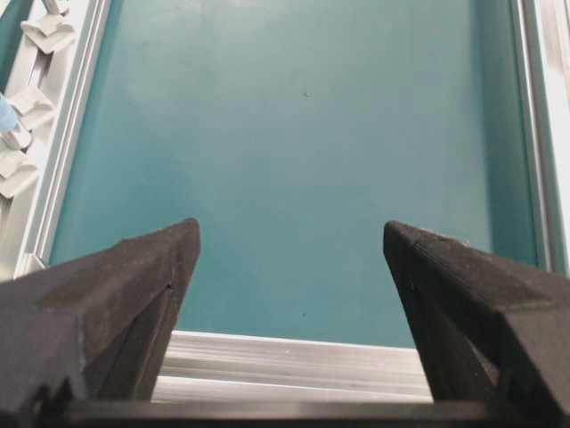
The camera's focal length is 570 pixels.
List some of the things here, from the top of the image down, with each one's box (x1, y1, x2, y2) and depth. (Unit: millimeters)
- metal clip: [20, 13, 76, 54], 287 mm
- metal clip: [9, 86, 54, 131], 271 mm
- metal clip: [0, 154, 38, 199], 260 mm

